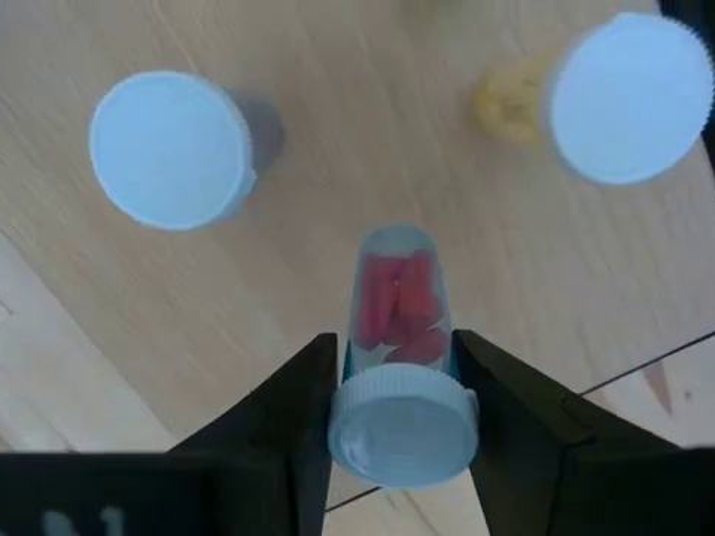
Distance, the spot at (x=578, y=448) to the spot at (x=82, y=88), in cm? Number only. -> 14.7
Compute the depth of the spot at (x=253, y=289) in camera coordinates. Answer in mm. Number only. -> 154
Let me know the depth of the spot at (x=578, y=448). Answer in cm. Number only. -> 5.8
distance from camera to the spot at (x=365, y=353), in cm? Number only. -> 9.9
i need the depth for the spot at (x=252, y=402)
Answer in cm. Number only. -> 7.0
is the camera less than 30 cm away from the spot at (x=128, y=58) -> yep
